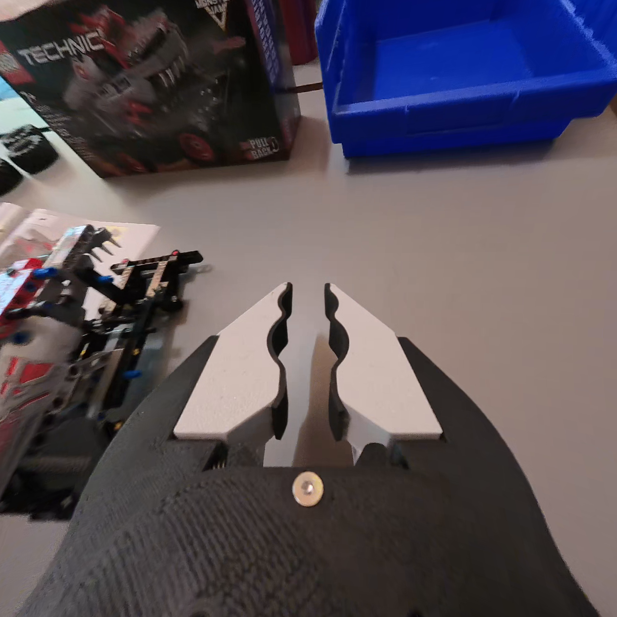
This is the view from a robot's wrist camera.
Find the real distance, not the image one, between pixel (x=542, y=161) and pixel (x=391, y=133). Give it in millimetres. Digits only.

128

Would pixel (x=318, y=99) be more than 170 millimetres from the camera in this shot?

Yes

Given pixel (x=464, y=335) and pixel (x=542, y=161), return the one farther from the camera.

pixel (x=542, y=161)

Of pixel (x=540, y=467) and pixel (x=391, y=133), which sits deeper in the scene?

pixel (x=391, y=133)

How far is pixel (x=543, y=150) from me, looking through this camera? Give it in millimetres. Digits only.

224

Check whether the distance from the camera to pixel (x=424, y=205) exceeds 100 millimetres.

Yes

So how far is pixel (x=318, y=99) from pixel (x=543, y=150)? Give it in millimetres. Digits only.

260

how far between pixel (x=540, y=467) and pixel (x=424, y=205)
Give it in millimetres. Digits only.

191

